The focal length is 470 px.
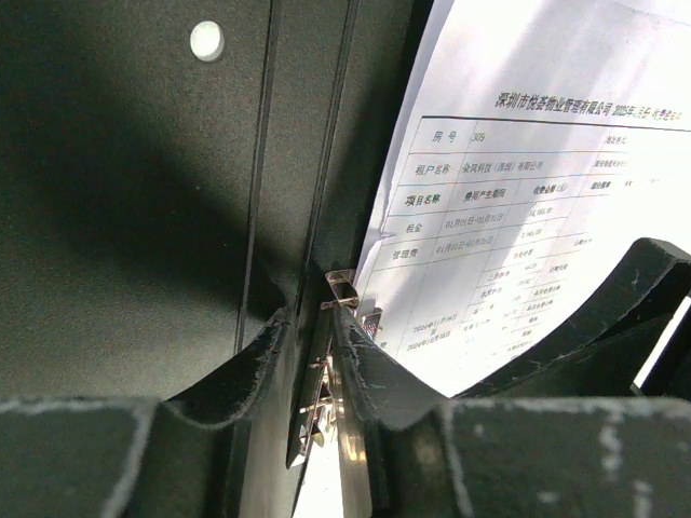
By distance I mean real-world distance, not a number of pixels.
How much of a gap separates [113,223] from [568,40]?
15.0 centimetres

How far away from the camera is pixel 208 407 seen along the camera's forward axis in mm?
72

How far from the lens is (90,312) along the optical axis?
0.11 metres

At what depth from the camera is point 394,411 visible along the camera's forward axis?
7.2 cm

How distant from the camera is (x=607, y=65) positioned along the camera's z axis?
0.571 feet

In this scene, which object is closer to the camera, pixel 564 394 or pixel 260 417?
pixel 260 417

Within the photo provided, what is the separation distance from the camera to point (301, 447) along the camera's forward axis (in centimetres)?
18.8

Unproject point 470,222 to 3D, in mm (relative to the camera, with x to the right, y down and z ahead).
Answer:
(46, -13, 176)

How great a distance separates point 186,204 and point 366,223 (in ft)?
0.20

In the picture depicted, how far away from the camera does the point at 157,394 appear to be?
135 millimetres

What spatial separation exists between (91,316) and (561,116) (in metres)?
0.17

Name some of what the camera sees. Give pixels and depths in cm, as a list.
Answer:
- metal clip (340, 283): 15.3 cm

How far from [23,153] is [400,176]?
0.10 metres

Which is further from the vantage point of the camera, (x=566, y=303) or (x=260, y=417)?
(x=566, y=303)

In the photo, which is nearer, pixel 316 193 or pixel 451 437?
pixel 451 437

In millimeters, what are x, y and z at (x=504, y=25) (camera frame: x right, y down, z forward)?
(45, -67, 135)

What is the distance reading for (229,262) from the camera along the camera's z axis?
0.13m

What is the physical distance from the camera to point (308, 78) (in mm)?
112
